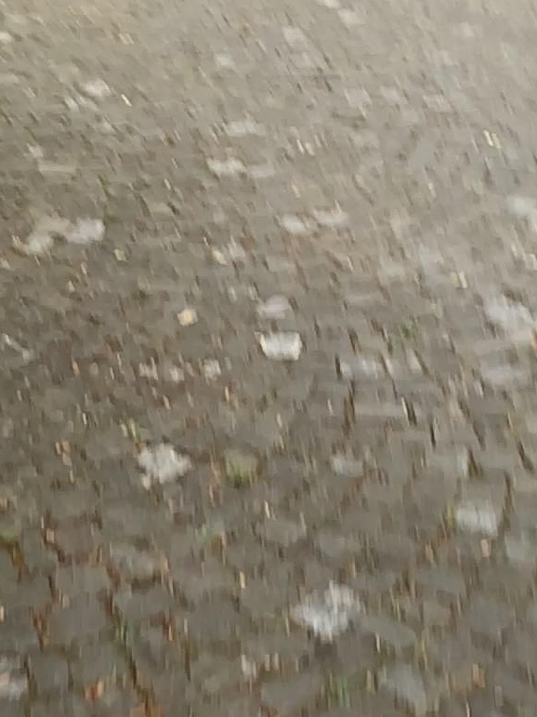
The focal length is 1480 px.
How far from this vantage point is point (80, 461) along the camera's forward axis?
2.94 meters

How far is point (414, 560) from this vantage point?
8.90ft

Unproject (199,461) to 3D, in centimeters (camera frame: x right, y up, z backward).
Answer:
(-14, -20, -296)

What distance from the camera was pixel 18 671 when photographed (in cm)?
243

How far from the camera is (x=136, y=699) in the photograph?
2381 millimetres

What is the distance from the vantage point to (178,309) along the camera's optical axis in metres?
3.51

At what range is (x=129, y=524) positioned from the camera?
2772 mm

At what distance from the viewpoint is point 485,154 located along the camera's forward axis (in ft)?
14.8

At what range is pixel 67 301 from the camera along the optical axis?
3.51 metres

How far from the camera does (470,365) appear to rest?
10.9ft
